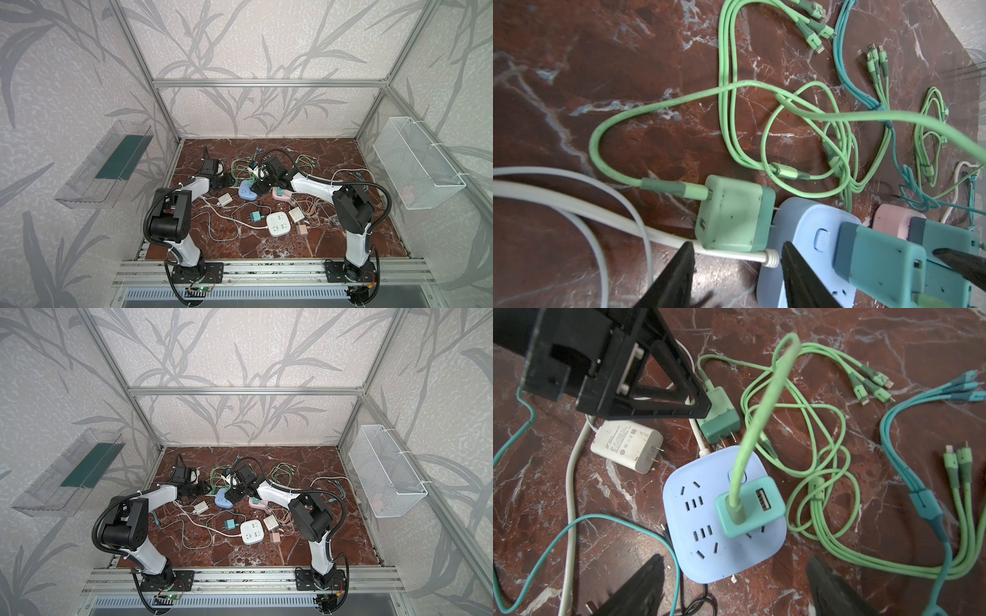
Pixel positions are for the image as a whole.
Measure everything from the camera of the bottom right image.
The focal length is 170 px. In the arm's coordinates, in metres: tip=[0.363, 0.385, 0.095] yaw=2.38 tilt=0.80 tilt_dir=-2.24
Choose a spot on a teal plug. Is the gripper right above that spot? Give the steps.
Teal plug: pixel (748, 508)
Going straight down, the gripper lands at: (737, 549)
Error right in the image: about 0.011 m
Error up in the image: about 0.027 m
Image right, in the arm's axes = (cos(yaw), sin(yaw)) = (cos(2.38), sin(2.38)) = (-0.724, 0.690)
Image up, in the arm's axes = (-sin(yaw), cos(yaw)) = (-0.690, -0.724)
Move = error right * image right + error up * image up = 0.011 * (-0.724, 0.690) + 0.027 * (-0.690, -0.724) = (-0.027, -0.012) m
Goal = tip + move = (0.363, 0.385) + (-0.027, -0.012) = (0.336, 0.373) m
Distance to move = sqrt((-0.027)^2 + (-0.012)^2) = 0.030 m
Lined up (within 0.02 m)? 0.030 >= 0.02, so no
